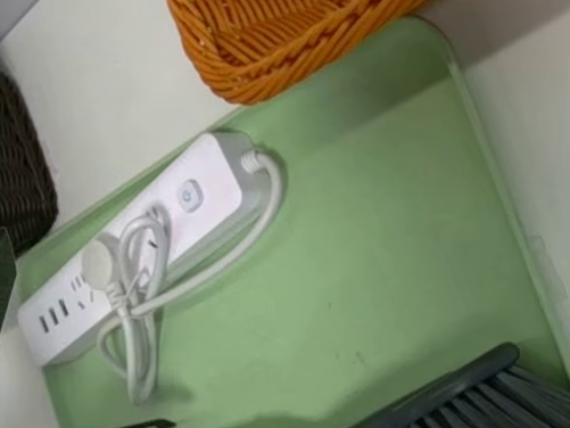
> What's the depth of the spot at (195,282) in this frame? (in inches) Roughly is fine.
17in.
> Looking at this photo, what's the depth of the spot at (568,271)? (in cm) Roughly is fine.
33cm.
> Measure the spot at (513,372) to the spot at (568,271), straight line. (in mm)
51mm.
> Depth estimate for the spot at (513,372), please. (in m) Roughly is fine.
0.32m.
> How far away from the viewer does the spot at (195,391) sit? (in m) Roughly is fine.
0.47m.
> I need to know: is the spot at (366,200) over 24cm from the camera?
Yes.
